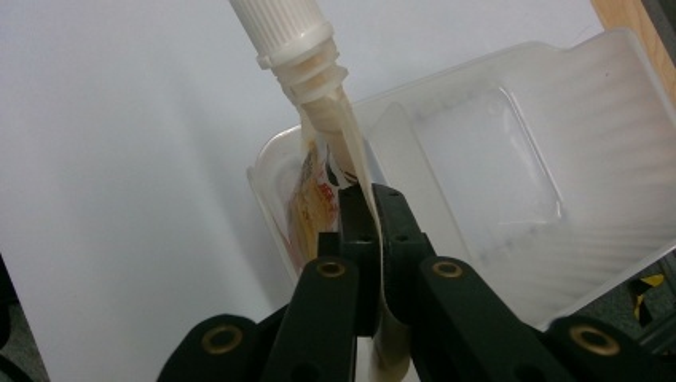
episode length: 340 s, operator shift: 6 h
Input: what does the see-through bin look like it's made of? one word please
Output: plastic
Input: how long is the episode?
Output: the episode is 340 seconds long.
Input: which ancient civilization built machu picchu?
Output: the inca
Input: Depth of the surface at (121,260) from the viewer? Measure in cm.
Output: 21.5
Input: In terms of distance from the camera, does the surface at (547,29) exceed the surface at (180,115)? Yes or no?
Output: yes
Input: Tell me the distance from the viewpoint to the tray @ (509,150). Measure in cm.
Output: 27.7
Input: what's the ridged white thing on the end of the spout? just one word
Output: cap
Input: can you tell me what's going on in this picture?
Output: a black gripper is holding a pouch with a ridged white cap over a translucent bin on a white surface.
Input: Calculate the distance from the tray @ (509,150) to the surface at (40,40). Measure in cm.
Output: 34.2
